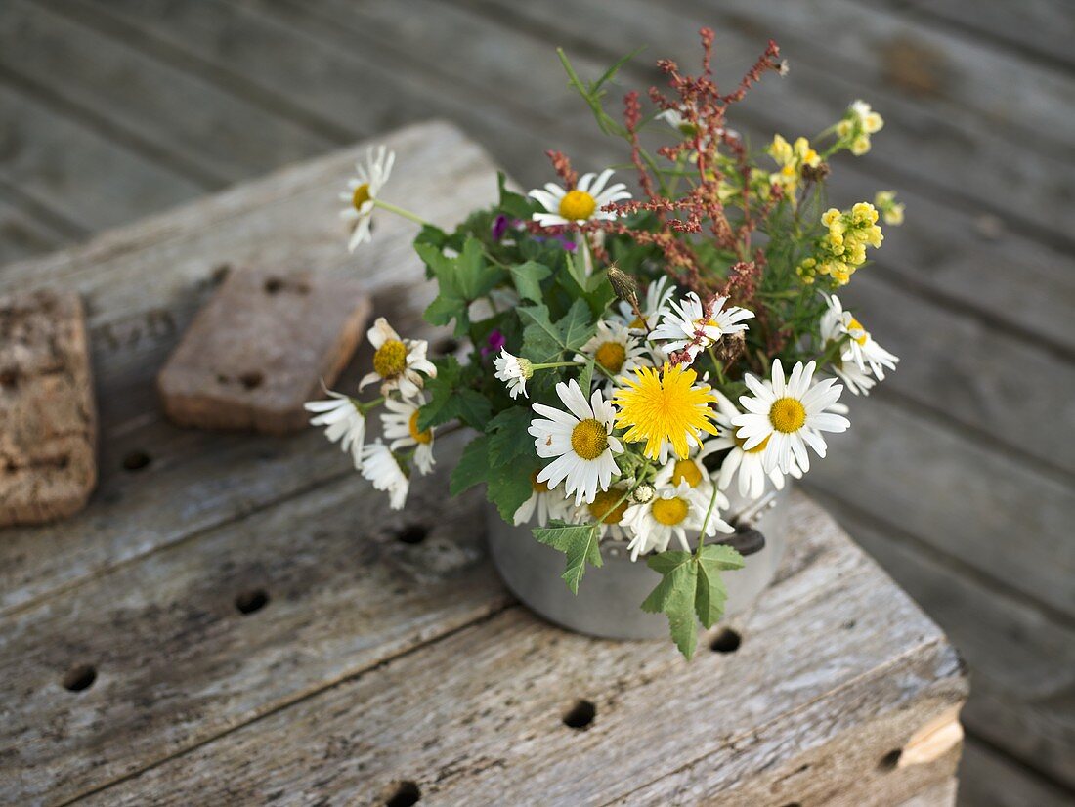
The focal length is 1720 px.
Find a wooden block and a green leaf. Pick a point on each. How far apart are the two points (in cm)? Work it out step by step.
Wooden block: pixel (262, 351), depth: about 88.2 cm
Green leaf: pixel (676, 596), depth: about 65.4 cm
Difference in the image plane: about 21.8 cm
Depth difference = 88.2 - 65.4 = 22.8 cm
Total distance = sqrt(difference in the image plane^2 + depth difference^2) = sqrt(21.8^2 + 22.8^2) = 31.5 cm
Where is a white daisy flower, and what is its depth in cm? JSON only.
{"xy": [578, 442], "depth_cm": 63.2}
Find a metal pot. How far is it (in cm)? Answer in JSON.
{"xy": [627, 577], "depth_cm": 71.0}
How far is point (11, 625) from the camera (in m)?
0.784
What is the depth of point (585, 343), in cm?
65.6
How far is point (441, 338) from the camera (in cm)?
89.9
